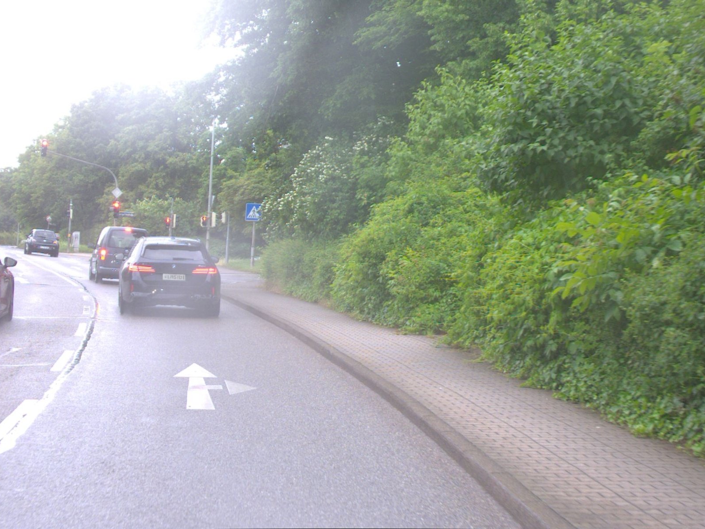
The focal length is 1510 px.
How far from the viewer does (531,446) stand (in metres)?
10.5

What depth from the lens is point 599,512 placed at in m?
8.04

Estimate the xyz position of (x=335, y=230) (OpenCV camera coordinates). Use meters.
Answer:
(-0.44, -0.87, 38.99)

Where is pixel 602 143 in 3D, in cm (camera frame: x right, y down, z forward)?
(253, -122, 1527)

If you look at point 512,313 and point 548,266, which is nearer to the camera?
point 548,266

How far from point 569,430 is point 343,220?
27282 mm

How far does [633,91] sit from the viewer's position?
1526cm

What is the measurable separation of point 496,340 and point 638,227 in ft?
21.8

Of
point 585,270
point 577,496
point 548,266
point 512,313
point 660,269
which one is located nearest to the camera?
point 577,496

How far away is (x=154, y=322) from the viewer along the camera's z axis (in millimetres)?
25453

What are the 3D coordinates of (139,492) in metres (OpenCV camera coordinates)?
(-1.26, 1.35, 8.96)

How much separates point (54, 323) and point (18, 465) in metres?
14.5

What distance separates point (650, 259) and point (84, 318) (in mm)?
15063

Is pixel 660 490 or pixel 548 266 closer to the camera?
pixel 660 490

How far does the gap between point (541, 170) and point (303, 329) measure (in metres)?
8.81

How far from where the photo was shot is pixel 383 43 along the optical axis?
3951 centimetres

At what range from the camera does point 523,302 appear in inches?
612

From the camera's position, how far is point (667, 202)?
13.1m

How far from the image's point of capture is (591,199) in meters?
15.2

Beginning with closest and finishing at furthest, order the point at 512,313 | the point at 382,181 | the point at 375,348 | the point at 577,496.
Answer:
the point at 577,496
the point at 512,313
the point at 375,348
the point at 382,181

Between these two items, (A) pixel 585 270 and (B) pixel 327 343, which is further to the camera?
(B) pixel 327 343

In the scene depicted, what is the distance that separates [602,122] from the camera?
15305 mm

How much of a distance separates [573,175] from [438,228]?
32.3 ft
